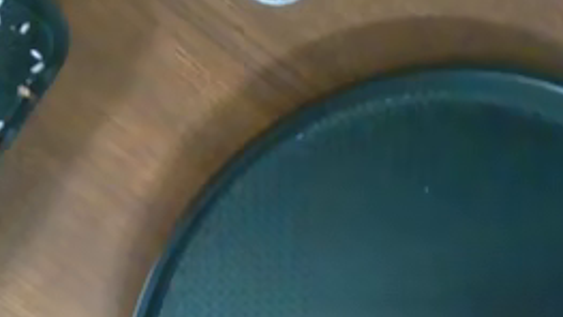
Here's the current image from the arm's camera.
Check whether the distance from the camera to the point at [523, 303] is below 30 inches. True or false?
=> True
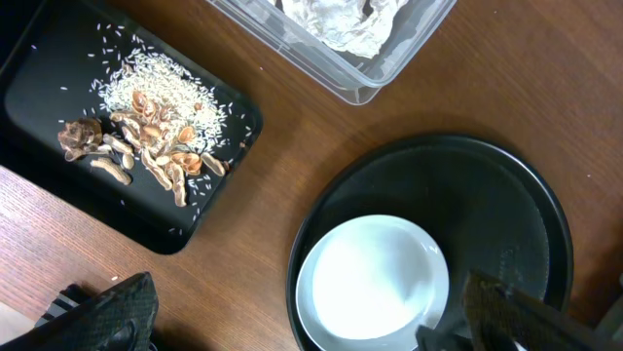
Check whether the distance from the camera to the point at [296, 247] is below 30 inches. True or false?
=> True
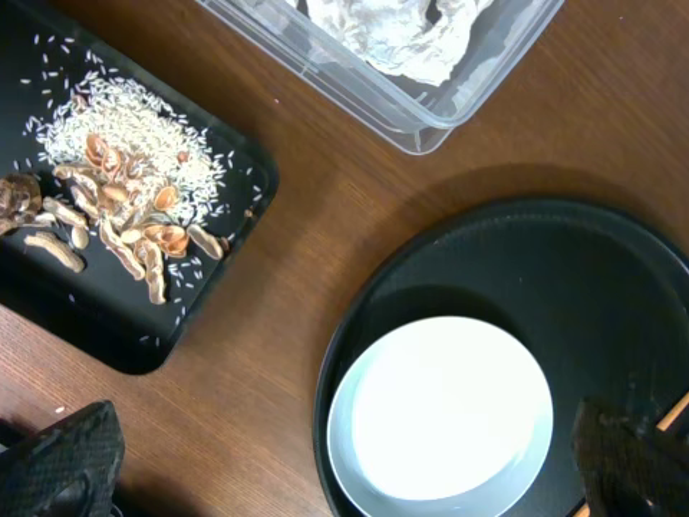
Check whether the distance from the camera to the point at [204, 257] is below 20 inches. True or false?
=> True
